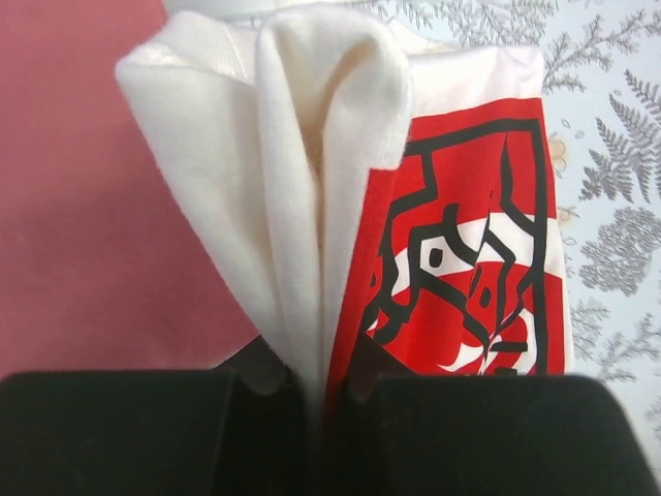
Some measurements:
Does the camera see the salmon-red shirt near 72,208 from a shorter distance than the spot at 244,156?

no

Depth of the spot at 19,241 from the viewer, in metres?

0.178m

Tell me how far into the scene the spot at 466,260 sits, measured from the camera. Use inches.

8.4in

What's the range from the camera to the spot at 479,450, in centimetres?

3.0cm

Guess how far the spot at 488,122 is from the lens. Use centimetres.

22.4cm

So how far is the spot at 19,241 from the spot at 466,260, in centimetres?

21.4cm

